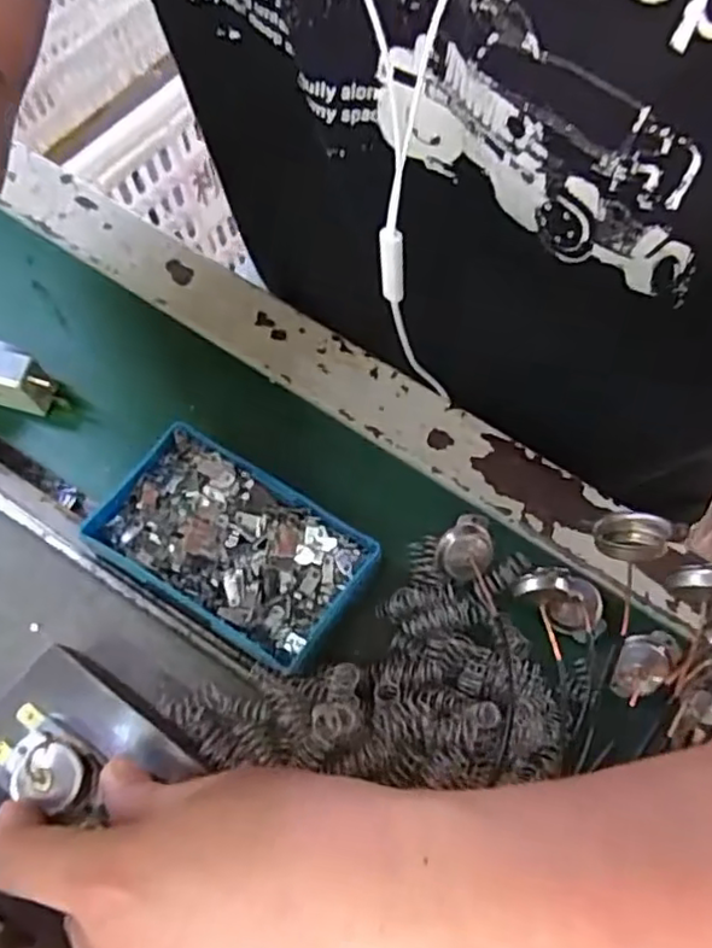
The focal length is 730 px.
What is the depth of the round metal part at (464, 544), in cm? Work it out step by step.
Endpoints: (463, 515), (463, 583)
Real size ≈ 3.1 cm
Apparent size = 583 - 515 = 68 px
Distance = focal length × real size / apparent size = 730 × 3.1 / 68 = 33.3 cm
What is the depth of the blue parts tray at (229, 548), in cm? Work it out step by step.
Endpoints: (128, 477), (342, 619)
Real size ≈ 11.6 cm
Apparent size = √((342 - 128)² + (619 - 477)²) = 257 px
Distance = focal length × real size / apparent size = 730 × 11.6 / 257 = 32.9 cm
